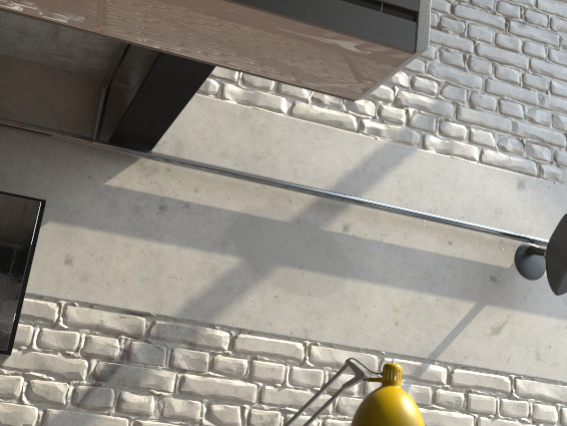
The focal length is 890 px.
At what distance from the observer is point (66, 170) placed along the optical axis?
2.91 metres

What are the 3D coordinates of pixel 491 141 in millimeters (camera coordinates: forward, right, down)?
(3519, 833, -284)

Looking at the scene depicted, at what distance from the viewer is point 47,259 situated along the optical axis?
284 centimetres

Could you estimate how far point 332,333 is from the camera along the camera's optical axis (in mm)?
3114

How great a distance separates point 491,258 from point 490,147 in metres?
0.45

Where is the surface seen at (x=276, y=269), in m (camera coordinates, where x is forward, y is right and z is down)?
(3.09, -0.02, 0.19)

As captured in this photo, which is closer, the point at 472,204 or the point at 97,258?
the point at 97,258

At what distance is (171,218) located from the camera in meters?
3.00

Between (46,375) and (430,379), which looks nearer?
(46,375)

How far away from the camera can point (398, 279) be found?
3244 mm

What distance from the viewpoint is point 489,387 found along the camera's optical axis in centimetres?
328

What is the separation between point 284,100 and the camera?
3.24 metres

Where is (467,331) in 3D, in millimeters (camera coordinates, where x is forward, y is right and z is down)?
(3297, 675, 430)

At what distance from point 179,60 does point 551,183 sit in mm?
1902

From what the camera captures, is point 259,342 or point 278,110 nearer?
point 259,342

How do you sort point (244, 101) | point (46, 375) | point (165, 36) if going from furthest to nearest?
1. point (244, 101)
2. point (46, 375)
3. point (165, 36)

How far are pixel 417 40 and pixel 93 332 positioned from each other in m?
2.33

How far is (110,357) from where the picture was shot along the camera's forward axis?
2.85m

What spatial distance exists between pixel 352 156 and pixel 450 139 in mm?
445

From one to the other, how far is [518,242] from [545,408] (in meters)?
0.62

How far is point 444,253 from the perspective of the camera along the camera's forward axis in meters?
3.33

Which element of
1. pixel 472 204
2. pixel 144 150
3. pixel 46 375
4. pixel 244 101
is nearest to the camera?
pixel 46 375

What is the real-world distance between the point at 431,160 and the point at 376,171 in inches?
9.7
